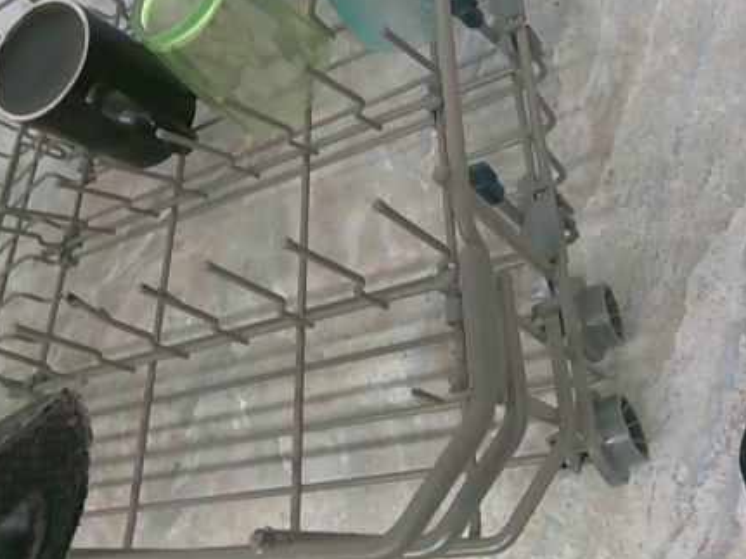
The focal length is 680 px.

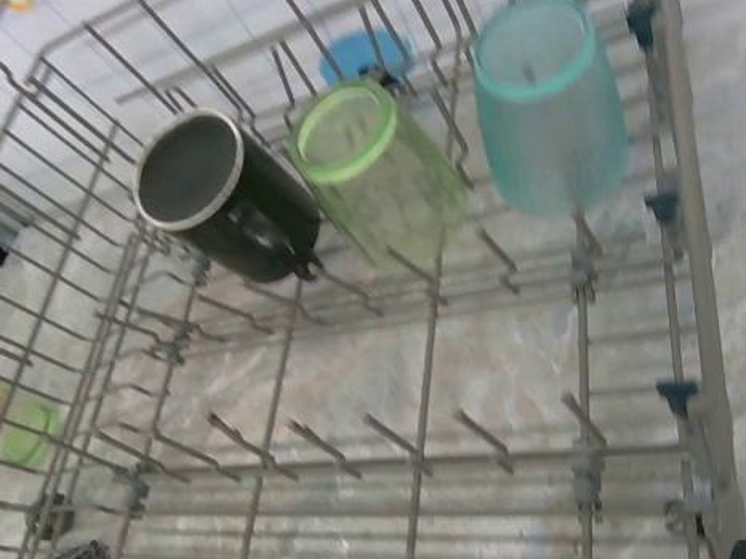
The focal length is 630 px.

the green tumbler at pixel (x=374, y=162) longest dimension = 114 mm.
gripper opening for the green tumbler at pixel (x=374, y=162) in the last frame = 72 mm.
